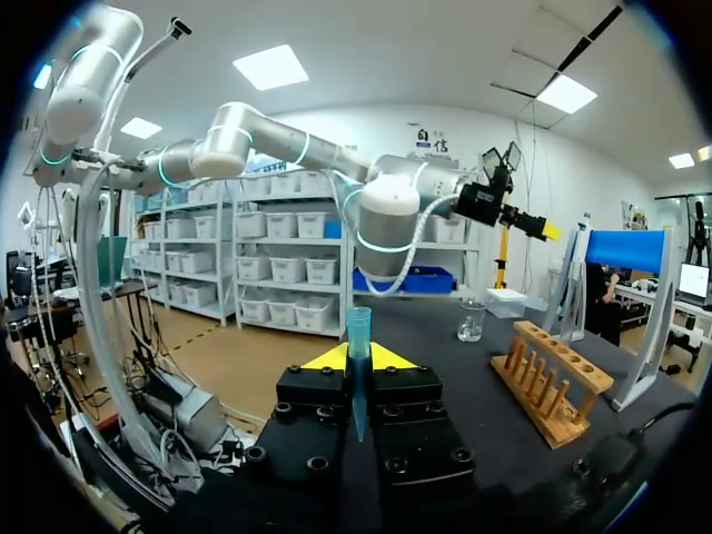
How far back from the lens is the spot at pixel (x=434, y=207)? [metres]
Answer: 0.37
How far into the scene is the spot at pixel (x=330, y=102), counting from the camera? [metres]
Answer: 2.39
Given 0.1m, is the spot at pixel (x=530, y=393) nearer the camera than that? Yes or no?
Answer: No.
